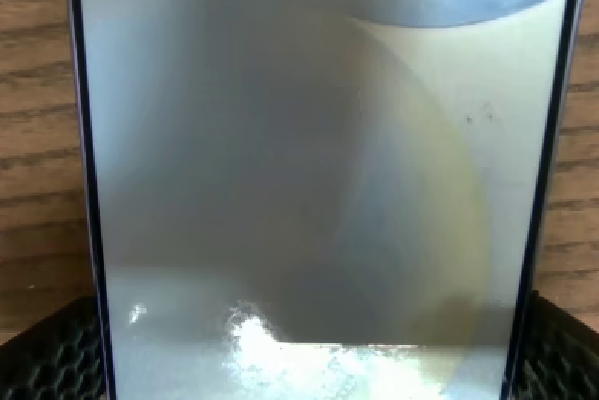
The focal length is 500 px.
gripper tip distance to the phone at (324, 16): 6 cm
